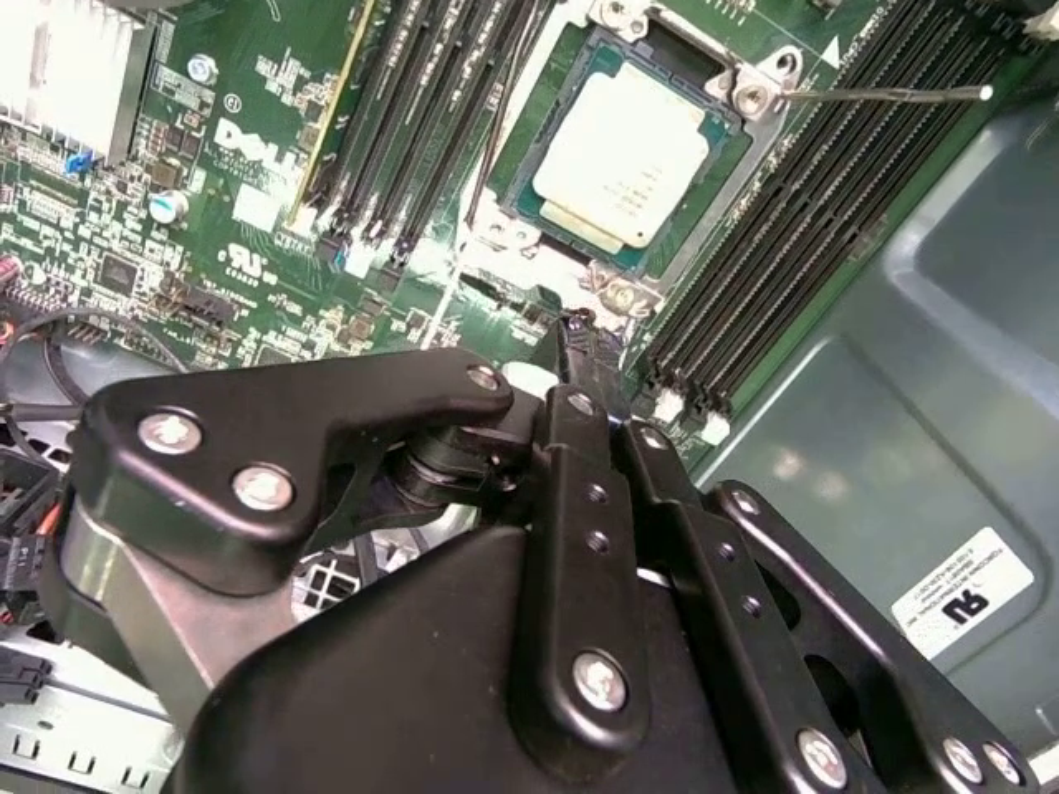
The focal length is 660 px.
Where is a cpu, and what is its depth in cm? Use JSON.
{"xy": [621, 157], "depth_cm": 19.4}
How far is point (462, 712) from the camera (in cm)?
6.2
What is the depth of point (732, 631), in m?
0.080
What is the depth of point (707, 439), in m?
0.234
